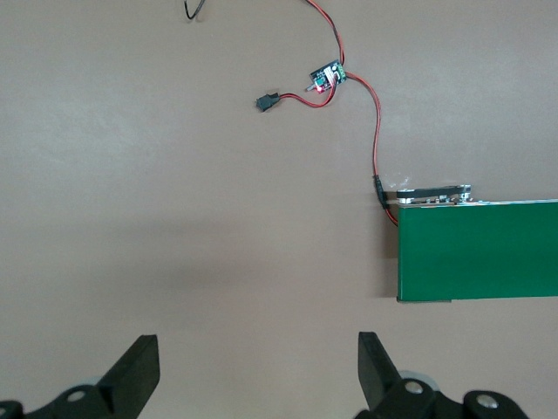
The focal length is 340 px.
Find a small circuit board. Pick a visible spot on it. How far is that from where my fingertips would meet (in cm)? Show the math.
Where the fingertips would meet: pixel (260, 341), depth ≈ 16.4 cm
Small circuit board: pixel (328, 76), depth ≈ 54.0 cm
Forward = object depth - fingertip depth = 54.0 - 16.4 = 37.6 cm
Right of the fingertips ≈ 8.5 cm
Down from the fingertips ≈ -28.2 cm
Total distance = √(forward² + right² + down²) = √(37.6² + 8.5² + (-28.2)²) = 47.8 cm
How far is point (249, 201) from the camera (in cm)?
58.7
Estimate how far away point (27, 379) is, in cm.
66.4
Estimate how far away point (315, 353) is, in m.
0.63
